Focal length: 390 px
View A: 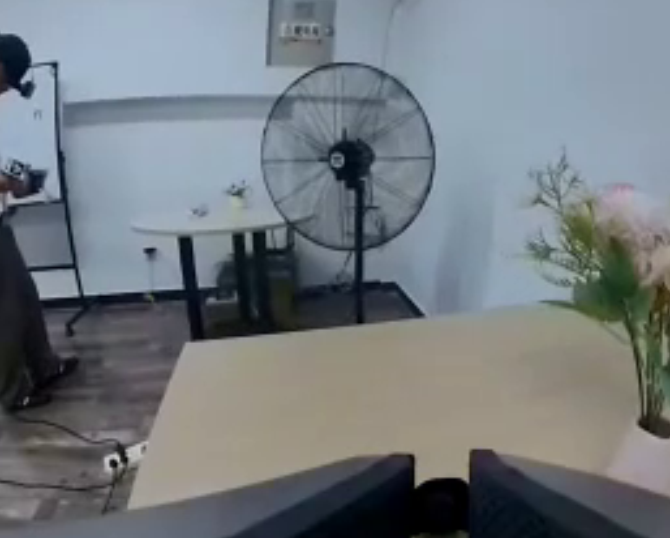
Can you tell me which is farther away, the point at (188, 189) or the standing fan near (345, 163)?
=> The point at (188, 189) is further away.
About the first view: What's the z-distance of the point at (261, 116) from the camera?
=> That's 2.65 metres.
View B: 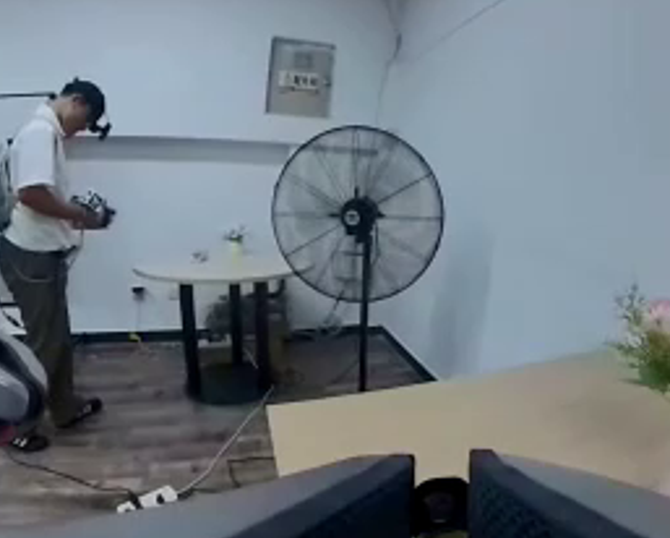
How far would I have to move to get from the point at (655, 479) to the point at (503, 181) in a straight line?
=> Just about 1.33 metres.
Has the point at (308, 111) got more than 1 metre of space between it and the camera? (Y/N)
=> Y.
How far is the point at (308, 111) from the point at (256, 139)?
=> The distance is about 0.41 metres.
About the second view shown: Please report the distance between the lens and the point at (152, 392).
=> Approximately 2.21 metres.
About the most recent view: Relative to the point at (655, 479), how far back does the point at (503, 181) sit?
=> 1.09 metres.
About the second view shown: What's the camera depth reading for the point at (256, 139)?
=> Roughly 2.70 metres.
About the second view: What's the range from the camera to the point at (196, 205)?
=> Its depth is about 2.74 metres.
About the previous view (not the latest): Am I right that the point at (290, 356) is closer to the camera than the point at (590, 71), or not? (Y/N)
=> Y.
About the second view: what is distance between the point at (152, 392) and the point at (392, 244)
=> Around 1.59 metres.
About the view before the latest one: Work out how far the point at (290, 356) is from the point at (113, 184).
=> It comes to 2.58 metres.
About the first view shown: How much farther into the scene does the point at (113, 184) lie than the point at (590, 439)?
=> Looks like 2.28 metres.
